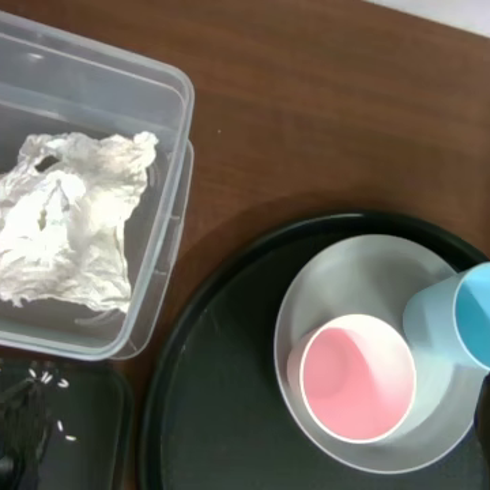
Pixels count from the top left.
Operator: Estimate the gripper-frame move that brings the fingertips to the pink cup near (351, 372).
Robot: Right by 5.6 cm, down by 13.1 cm, forward by 15.4 cm.
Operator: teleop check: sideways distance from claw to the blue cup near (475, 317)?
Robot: Right by 17.2 cm.
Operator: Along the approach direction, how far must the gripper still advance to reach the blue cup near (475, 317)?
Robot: 22.9 cm.
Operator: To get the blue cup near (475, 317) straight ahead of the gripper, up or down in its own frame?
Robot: Down.
